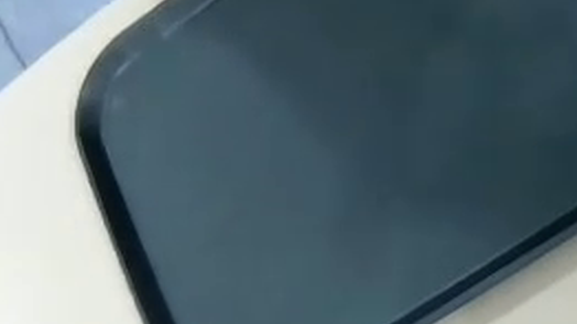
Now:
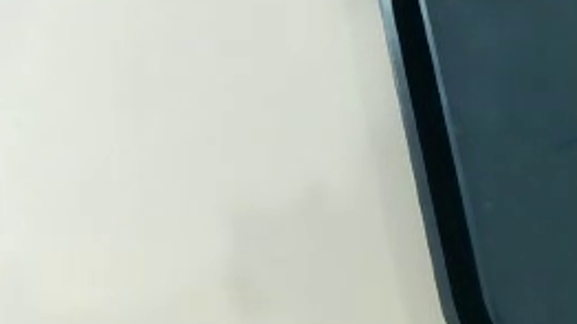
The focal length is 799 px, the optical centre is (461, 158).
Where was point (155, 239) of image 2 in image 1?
out of view
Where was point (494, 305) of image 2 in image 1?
out of view
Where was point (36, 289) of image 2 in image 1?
out of view
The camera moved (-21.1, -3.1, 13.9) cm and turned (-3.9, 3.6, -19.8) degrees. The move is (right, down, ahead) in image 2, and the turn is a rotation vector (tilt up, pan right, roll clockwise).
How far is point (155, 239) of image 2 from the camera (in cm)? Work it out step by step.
Same point in image 1: out of view, so can't triangulate
Estimated depth ≈ 29.8 cm
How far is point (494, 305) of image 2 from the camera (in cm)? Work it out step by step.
Same point in image 1: out of view, so can't triangulate
Estimated depth ≈ 27.8 cm
